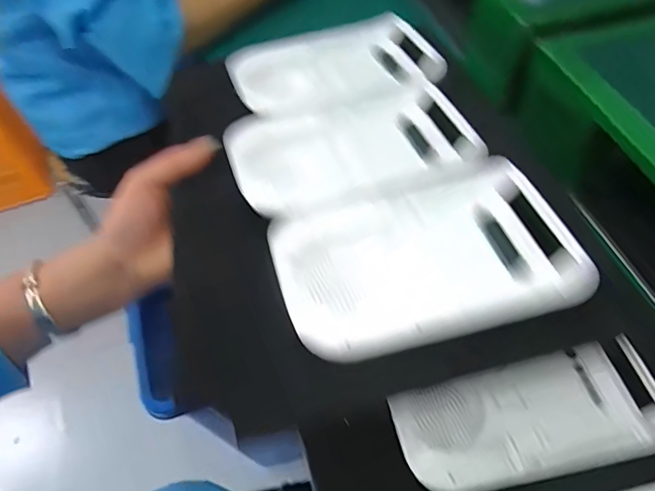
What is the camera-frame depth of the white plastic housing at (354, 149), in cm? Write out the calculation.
Edge pixels: (233, 176), (456, 108)
Physical size across the line of sight ≈ 16.1 cm
Size in pixels = √((456 - 233)² + (176 - 108)²) = 233 px
Focal length ≈ 480 px
Distance from the camera = focal length · physical size / size in pixels = 480 · 16.1 / 233 = 33.2 cm
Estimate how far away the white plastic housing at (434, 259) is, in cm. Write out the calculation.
Edge pixels: (282, 298), (563, 222)
Physical size across the line of sight ≈ 16.1 cm
Size in pixels = √((563 - 282)² + (298 - 222)²) = 291 px
Distance from the camera = focal length · physical size / size in pixels = 480 · 16.1 / 291 = 26.6 cm
